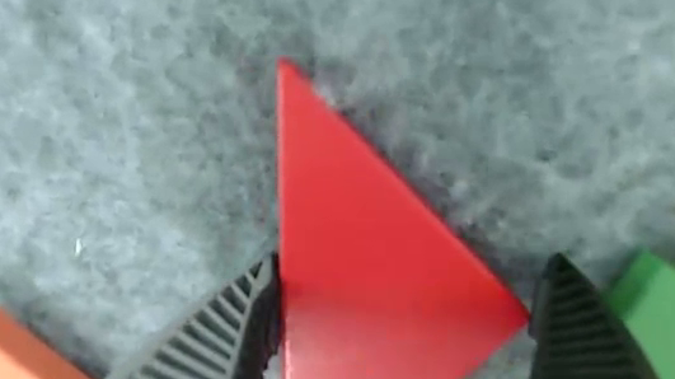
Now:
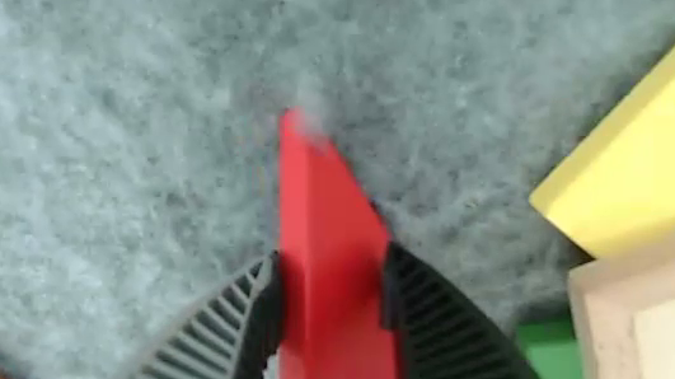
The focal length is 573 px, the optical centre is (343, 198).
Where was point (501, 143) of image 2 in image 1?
[674, 96]
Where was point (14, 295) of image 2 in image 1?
[98, 270]
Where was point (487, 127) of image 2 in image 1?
[660, 76]
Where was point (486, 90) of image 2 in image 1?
[667, 31]
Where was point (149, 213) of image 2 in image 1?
[256, 175]
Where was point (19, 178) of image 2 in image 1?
[113, 133]
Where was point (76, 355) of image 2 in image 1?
hidden
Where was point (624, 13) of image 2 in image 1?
out of view
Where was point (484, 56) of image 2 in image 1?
out of view
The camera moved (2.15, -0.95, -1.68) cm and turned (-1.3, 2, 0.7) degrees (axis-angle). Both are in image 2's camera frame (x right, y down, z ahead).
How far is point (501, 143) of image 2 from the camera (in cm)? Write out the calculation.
In image 1: (674, 96)
Lens distortion: small
With the camera's turn undone = (674, 96) rotated by (1.3, -2, -0.7) degrees = (648, 81)
Parallax in x = 648 - 501 = 147 px
Pixels from centre = 648 - 343 = 305 px
Depth = (focal length * move right - pixels from centre * move ahead) / parallax = (573 * 2.15 - 305 * (-1.68)) / 147 = (1231.95 - (-512.4)) / 147 = 1744.35 / 147 = 11.9 cm
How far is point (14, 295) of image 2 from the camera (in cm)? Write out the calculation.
In image 1: (98, 270)
Lens distortion: small
With the camera's turn undone = (98, 270) rotated by (1.3, -2, -0.7) degrees = (76, 261)
Parallax in x = 76 - 14 = 62 px
Pixels from centre = 76 - 343 = -267 px
Depth = (focal length * move right - pixels from centre * move ahead) / parallax = (573 * 2.15 - (-267) * (-1.68)) / 62 = (1231.95 - 448.56) / 62 = 783.39 / 62 = 12.6 cm
